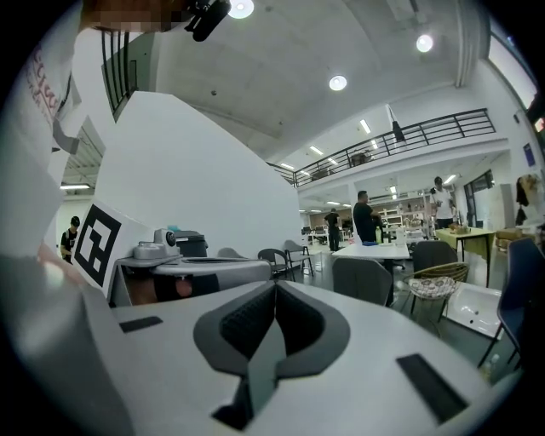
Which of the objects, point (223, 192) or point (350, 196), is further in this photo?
point (350, 196)

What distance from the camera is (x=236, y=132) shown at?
5.628 m

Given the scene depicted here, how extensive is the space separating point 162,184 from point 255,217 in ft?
5.205

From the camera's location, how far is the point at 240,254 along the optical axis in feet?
6.748

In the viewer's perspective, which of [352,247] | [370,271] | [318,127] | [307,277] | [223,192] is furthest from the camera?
[318,127]

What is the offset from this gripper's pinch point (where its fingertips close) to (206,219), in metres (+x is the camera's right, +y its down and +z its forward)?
(-0.989, -0.042, 1.648)

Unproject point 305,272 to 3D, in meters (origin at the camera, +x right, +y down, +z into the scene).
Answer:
(0.678, 1.211, 2.707)

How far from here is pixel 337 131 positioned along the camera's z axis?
16.857 feet

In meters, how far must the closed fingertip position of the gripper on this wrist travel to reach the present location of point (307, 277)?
2.698

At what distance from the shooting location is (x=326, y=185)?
14.554 ft

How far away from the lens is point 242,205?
2.203 meters

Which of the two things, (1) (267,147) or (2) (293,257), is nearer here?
(2) (293,257)

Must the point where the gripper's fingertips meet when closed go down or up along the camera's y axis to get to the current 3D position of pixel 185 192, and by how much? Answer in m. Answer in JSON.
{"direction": "up", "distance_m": 0.425}

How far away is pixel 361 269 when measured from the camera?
709mm

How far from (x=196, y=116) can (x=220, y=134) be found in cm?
58.1

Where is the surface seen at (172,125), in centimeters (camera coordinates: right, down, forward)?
(-161.7, -147.1, 145.1)

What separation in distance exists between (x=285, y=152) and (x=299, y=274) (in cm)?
605.2

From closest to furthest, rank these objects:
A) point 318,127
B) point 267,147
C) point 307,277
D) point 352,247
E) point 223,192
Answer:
point 352,247
point 223,192
point 307,277
point 318,127
point 267,147

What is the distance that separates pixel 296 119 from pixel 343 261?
20.230ft

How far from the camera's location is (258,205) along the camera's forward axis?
2443mm

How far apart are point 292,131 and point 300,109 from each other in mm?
1119

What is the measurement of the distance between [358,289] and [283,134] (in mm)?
6855

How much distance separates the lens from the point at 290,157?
24.091 feet

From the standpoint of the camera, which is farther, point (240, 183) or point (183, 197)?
point (240, 183)

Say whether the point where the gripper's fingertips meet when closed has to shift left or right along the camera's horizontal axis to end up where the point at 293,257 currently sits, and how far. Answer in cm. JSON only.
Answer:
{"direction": "right", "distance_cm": 38.1}

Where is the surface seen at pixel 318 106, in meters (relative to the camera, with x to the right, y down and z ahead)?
(1.694, -4.328, 3.881)

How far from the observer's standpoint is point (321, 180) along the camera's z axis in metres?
4.501
